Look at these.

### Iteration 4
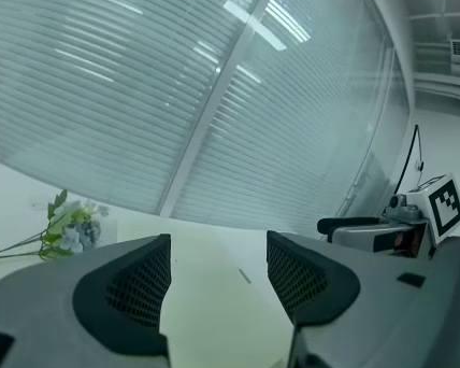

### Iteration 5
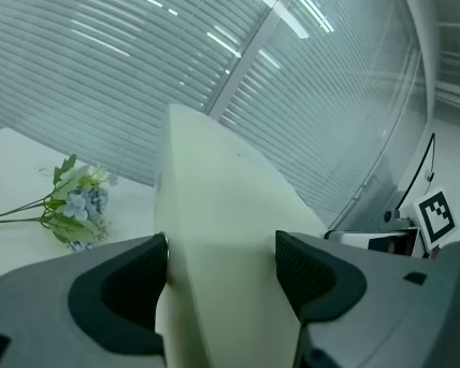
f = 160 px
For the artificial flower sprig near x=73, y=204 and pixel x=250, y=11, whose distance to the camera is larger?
pixel x=250, y=11
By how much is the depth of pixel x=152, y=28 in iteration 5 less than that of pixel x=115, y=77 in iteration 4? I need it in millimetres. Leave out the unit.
38
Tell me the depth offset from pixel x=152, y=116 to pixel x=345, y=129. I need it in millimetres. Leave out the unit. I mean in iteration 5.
273
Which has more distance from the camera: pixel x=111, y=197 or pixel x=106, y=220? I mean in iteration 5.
pixel x=111, y=197
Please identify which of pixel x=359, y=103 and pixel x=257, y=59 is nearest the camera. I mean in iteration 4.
pixel x=257, y=59
